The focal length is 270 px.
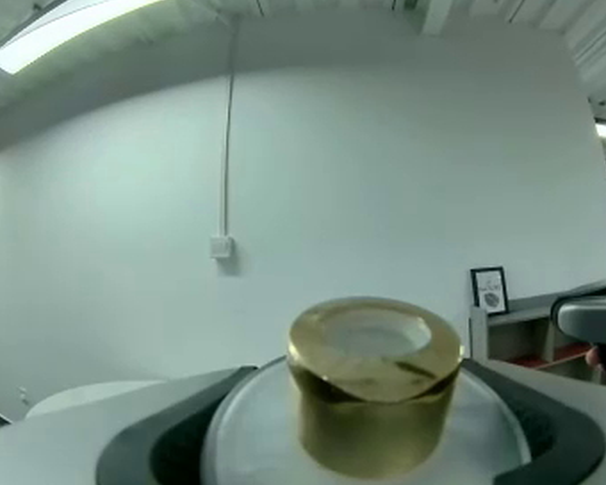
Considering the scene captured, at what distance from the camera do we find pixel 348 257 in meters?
1.063

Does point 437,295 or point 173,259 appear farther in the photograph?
point 173,259

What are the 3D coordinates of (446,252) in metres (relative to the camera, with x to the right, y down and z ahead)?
(0.585, 0.042, 0.999)

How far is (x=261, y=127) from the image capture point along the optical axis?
3.876 ft

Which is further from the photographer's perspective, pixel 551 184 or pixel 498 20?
pixel 498 20

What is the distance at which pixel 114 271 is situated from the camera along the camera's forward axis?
127.1 centimetres

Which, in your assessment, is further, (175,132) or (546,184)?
(175,132)

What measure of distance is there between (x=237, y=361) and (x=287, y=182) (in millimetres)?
784

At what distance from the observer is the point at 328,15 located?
119.8 centimetres

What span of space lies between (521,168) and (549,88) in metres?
0.603

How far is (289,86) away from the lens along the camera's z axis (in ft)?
3.876

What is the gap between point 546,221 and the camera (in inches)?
36.50

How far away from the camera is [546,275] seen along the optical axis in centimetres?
90.8

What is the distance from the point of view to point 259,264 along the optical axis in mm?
1125

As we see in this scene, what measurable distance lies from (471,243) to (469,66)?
3.039ft

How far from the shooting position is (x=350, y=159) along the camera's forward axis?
3.607 feet

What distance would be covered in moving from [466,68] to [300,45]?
2.802 ft

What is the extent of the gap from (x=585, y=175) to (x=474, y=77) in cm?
79.3

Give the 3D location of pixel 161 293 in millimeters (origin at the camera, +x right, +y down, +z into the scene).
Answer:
(-655, 229, 1206)

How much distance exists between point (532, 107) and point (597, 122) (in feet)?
3.820

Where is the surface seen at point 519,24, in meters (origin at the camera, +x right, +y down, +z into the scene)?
(1.237, -1.367, 1.019)
